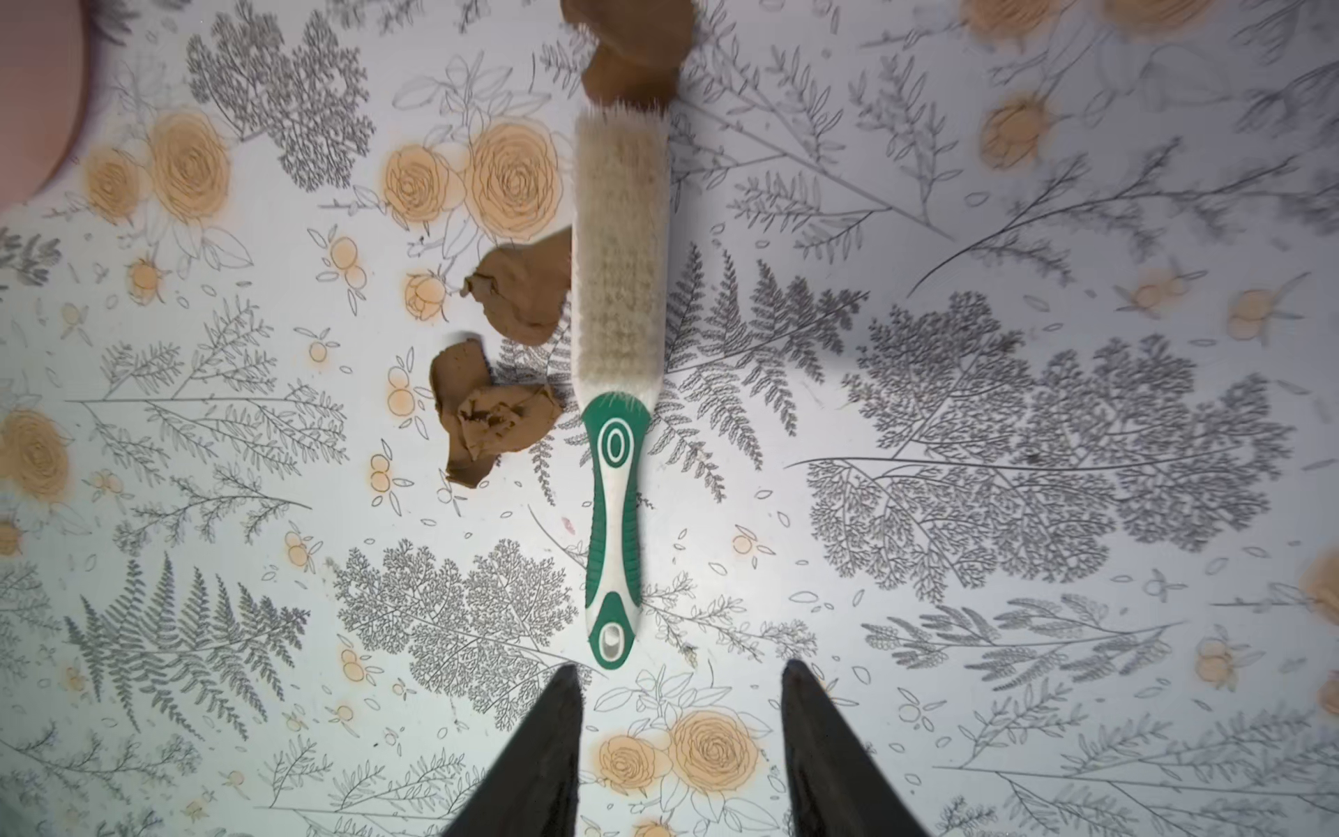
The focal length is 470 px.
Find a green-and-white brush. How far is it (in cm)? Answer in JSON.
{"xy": [617, 347], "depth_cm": 16.6}
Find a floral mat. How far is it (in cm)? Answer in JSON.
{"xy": [1015, 217], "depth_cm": 15.6}
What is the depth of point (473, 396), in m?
0.182
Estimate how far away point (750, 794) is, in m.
0.210
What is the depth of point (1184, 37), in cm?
14.1
